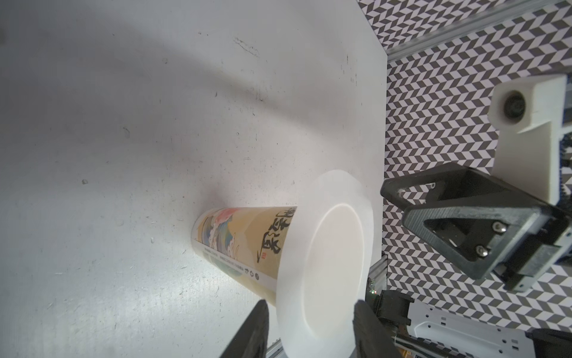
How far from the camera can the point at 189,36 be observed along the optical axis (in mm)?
228

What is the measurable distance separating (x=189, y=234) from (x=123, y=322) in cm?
9.0

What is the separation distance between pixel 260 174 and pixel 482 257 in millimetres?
267

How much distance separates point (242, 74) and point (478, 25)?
2.480 feet

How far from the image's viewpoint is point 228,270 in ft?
0.573

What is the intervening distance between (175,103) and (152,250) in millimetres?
147

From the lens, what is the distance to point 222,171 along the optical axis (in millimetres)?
264

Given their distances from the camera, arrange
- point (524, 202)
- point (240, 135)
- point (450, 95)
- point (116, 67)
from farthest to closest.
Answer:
point (450, 95) > point (240, 135) > point (116, 67) > point (524, 202)

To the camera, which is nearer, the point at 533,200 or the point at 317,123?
the point at 533,200

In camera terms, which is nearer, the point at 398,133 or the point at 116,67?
the point at 116,67

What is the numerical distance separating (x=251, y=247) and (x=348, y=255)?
0.071m

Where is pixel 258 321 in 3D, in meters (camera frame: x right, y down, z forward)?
(-0.016, 0.048, 0.078)

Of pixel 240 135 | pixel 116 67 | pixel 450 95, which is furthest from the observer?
pixel 450 95

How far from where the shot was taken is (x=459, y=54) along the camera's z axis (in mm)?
641

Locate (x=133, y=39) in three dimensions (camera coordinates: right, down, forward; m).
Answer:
(-0.157, -0.133, 0.190)

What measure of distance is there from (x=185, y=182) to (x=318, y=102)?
317 millimetres

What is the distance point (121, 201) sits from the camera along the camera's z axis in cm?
18.5

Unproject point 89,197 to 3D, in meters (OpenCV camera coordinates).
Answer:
(-0.178, 0.006, 0.169)

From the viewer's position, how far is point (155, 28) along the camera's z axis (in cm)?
20.3

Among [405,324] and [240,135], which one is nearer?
[240,135]

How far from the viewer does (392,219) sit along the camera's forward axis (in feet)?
2.584

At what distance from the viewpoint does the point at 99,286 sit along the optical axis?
0.176m

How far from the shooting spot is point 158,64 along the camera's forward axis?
205mm
